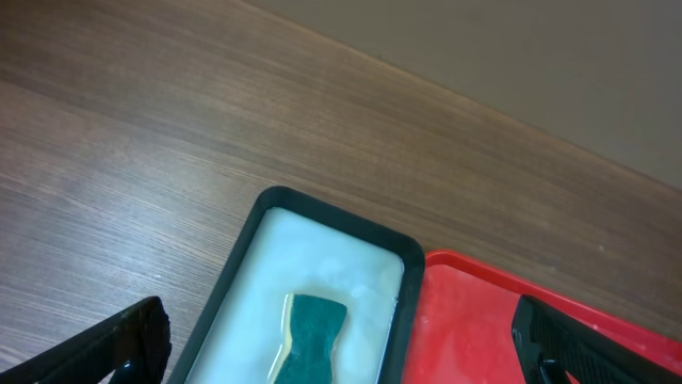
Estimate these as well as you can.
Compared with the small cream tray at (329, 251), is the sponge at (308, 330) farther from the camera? Nope.
